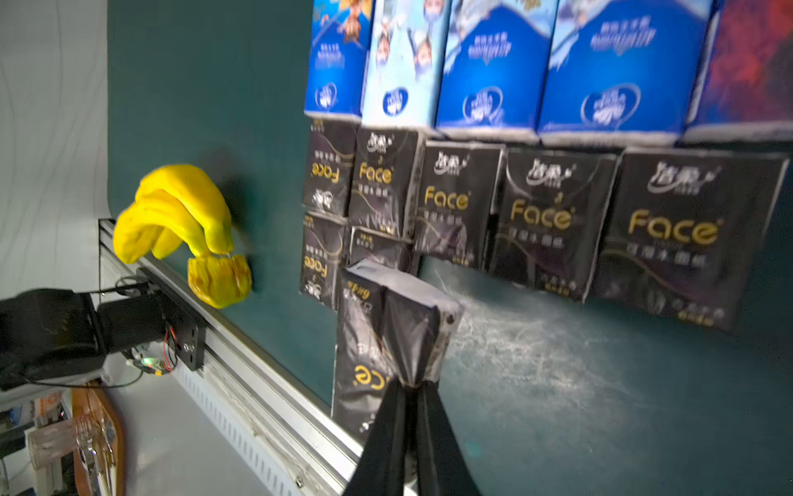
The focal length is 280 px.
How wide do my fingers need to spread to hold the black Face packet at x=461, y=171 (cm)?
4.5 centimeters
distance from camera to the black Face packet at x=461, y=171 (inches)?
6.0 inches
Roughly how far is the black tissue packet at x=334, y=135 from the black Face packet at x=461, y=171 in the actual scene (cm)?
9.7 centimeters
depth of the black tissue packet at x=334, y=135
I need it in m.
0.196 meters
